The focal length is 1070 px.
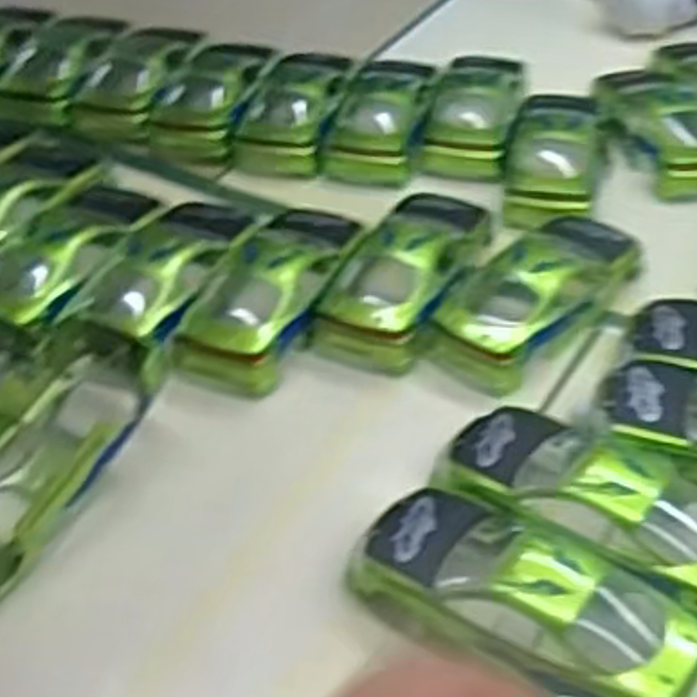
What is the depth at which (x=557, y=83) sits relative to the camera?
70.6 centimetres

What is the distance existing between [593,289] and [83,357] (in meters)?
0.236

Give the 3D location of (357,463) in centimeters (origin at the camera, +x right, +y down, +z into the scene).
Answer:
(0.4, 4.9, 45.2)

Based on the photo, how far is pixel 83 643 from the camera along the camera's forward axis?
400 mm

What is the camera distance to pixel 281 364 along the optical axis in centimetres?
49.7

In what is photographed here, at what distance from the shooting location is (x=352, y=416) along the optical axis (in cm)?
47.3

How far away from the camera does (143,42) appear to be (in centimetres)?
70.3

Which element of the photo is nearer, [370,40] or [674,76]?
[674,76]

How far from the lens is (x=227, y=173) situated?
2.033 feet

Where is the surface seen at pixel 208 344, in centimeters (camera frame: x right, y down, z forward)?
(-6.2, -0.2, 48.5)

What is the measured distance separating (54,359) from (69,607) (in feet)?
0.357

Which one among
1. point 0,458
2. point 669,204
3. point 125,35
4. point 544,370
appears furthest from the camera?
point 125,35

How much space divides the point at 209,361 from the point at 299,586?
4.99 inches

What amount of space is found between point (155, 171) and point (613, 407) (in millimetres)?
309

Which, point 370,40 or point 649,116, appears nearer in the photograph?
point 649,116

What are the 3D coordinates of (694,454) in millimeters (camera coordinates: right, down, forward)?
(138, 42, 419)

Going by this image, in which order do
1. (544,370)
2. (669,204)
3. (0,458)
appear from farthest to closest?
1. (669,204)
2. (544,370)
3. (0,458)

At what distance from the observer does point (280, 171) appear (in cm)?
61.7

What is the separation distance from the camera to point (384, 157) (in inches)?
23.89

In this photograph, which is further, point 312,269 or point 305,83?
point 305,83

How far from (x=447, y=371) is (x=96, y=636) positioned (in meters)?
0.188

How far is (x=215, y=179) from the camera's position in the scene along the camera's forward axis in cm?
61.8
